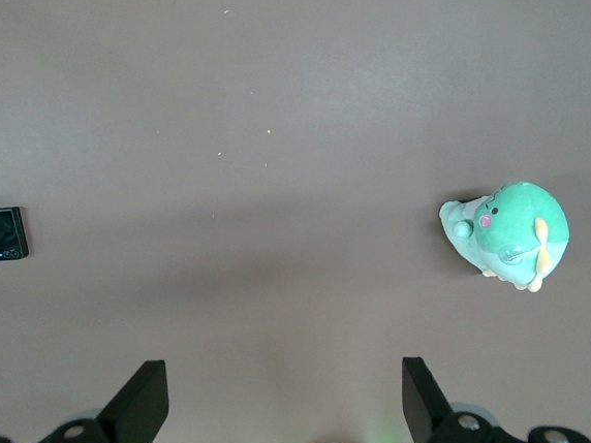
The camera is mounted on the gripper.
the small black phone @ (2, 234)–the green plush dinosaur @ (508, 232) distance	73 centimeters.
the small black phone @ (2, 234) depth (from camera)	64 centimeters.
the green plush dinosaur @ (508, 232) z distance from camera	45 centimeters.
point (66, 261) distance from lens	67 centimeters.
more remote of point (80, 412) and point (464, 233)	Point (80, 412).
